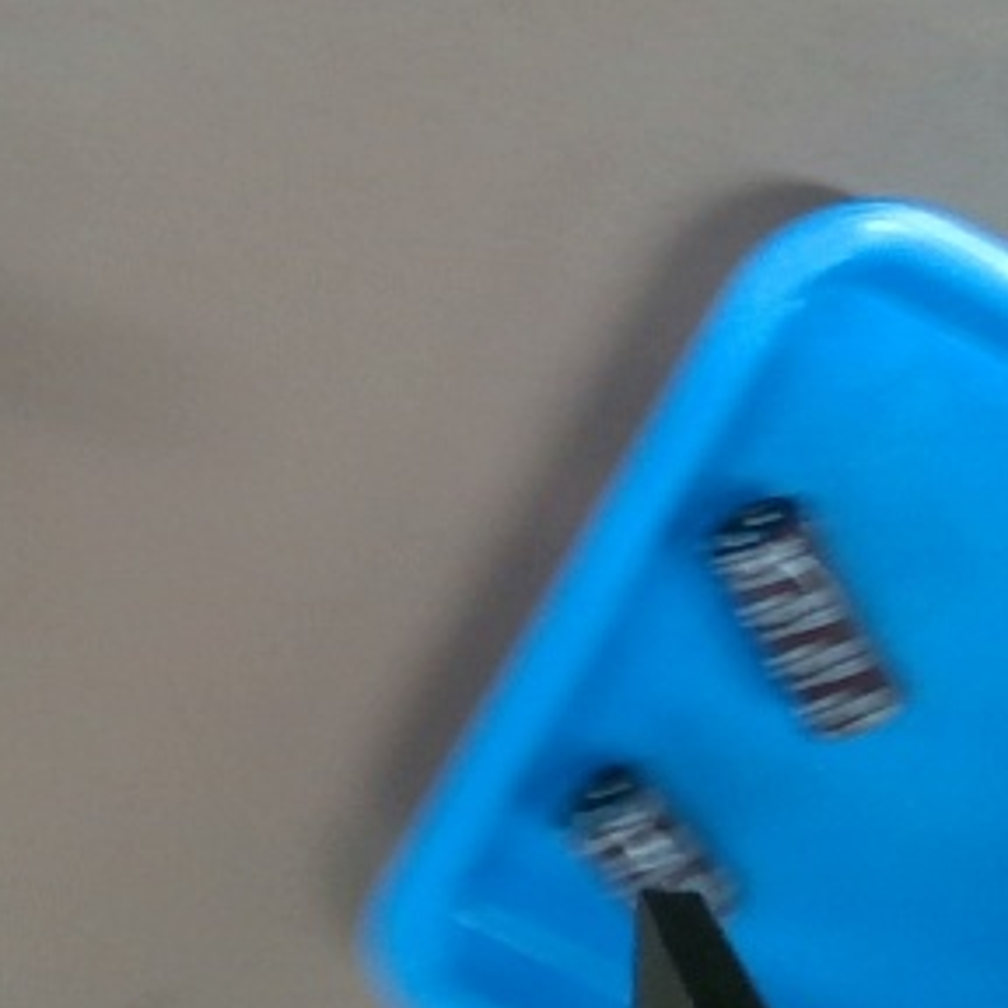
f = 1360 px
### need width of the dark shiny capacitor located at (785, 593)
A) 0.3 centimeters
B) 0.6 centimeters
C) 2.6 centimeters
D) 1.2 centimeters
C

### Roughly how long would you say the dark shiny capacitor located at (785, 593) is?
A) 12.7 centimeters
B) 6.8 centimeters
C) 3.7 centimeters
B

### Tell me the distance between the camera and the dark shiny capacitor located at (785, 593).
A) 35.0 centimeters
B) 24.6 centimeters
A

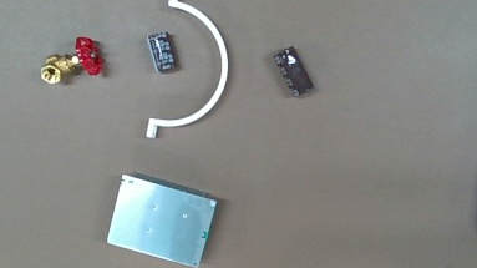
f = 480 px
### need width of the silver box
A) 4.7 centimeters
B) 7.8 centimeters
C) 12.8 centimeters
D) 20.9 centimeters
C

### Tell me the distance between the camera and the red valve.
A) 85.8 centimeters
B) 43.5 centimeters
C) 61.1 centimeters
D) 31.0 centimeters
C

